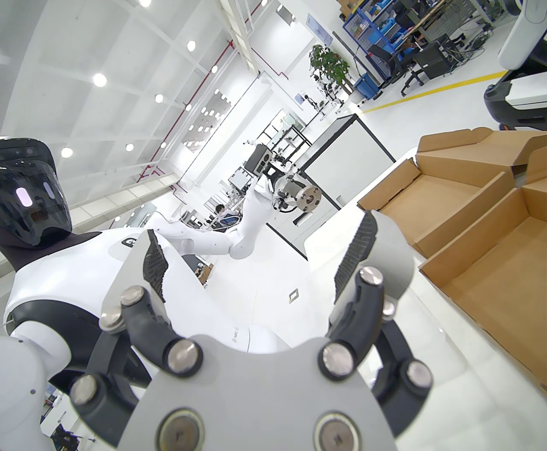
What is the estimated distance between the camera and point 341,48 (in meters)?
3.976

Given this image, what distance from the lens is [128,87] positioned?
3.770 meters

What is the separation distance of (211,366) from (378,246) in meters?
0.073

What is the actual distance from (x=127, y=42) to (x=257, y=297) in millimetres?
4501

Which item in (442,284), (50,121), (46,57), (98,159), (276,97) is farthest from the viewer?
(276,97)

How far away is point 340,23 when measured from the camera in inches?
146.49

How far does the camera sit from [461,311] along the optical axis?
0.307m

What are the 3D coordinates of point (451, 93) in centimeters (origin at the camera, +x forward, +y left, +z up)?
(215.4, -222.2, 147.8)

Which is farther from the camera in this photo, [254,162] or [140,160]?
[140,160]

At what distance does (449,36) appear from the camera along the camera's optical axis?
2.714 meters

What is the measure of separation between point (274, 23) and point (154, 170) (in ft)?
16.846

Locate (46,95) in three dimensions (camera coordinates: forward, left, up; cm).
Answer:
(278.1, 316.6, 185.1)

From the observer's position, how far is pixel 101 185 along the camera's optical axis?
5.001 meters

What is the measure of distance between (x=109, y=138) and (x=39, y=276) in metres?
5.146

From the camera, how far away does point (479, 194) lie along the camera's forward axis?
1.138 feet

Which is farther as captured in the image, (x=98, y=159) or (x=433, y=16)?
(x=98, y=159)

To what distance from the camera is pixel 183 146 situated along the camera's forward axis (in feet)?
19.356

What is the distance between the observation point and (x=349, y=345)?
0.193ft

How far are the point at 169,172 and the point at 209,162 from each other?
4.303ft

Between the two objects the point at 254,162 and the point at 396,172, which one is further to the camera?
the point at 396,172

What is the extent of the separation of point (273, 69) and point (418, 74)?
356.3cm

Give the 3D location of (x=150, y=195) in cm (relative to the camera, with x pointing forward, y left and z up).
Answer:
(571.7, 311.3, 66.7)

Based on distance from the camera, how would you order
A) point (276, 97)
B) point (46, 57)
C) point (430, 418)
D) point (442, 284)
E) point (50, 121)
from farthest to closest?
point (276, 97)
point (50, 121)
point (46, 57)
point (442, 284)
point (430, 418)
